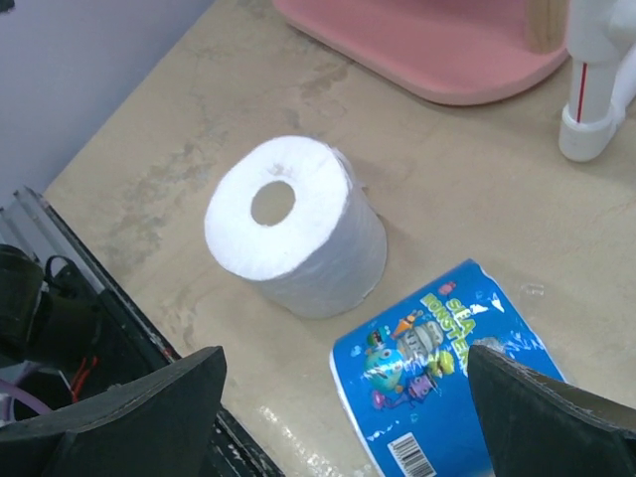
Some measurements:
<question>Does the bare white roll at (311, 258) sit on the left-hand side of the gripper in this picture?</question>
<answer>yes</answer>
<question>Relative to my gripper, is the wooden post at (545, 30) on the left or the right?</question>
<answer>For the wooden post at (545, 30), it's right.</answer>
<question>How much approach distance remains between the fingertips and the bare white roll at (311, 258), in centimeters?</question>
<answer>That'd be 11.5 centimeters.</answer>
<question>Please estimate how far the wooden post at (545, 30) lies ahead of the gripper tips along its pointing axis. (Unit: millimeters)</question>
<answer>Something like 285 millimeters.</answer>
